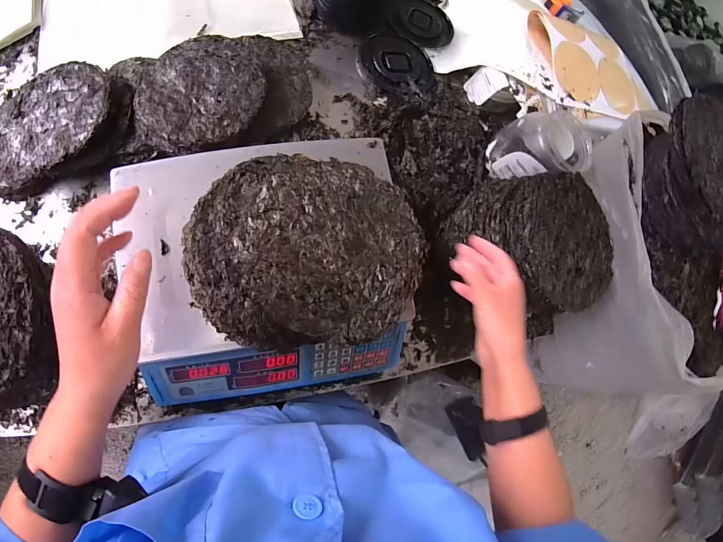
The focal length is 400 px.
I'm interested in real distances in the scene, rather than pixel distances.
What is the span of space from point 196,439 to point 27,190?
0.493 meters

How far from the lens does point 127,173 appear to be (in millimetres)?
392

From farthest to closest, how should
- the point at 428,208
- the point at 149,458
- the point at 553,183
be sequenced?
the point at 428,208
the point at 553,183
the point at 149,458

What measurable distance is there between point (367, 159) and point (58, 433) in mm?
430

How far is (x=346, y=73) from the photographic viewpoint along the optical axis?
704 millimetres

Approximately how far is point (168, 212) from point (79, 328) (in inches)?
9.81

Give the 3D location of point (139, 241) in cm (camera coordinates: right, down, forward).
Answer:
(-24.3, -3.6, 39.1)

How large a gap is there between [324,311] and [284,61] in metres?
0.473

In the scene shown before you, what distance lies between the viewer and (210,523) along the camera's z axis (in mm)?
186

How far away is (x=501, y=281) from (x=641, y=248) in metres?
0.318

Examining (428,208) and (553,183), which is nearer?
(553,183)

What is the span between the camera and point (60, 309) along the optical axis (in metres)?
0.186

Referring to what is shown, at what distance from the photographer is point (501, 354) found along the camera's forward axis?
37.0 centimetres

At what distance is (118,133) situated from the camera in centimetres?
50.5

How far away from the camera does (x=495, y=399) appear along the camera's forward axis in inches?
14.37

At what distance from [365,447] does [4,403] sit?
0.400 m

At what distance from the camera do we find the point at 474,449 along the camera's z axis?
0.392 metres

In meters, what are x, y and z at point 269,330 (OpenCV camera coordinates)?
(-0.092, 0.060, 0.393)

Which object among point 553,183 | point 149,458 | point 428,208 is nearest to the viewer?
point 149,458

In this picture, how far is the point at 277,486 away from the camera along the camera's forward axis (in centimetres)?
23.8

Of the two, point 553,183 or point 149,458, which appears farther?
point 553,183

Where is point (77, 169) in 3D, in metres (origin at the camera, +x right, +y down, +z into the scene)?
(-0.439, -0.172, 0.500)

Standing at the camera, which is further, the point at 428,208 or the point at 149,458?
the point at 428,208
